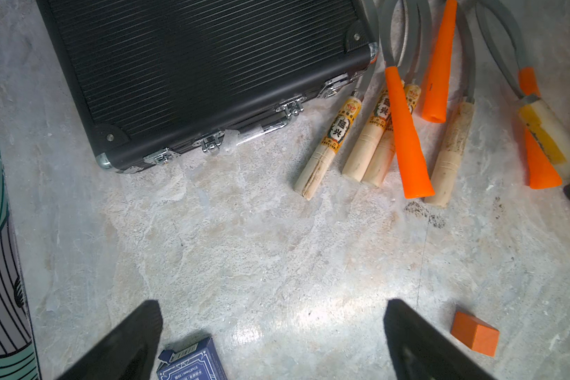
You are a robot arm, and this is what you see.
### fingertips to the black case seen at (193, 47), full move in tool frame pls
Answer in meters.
0.075 left, 0.088 up, 0.192 forward

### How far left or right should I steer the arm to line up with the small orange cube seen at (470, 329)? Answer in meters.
0.233 right

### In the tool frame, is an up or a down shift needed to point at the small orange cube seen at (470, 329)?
down

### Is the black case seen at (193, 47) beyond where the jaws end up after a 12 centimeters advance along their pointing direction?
Yes.

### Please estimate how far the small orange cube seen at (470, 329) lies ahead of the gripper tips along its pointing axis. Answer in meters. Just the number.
0.106

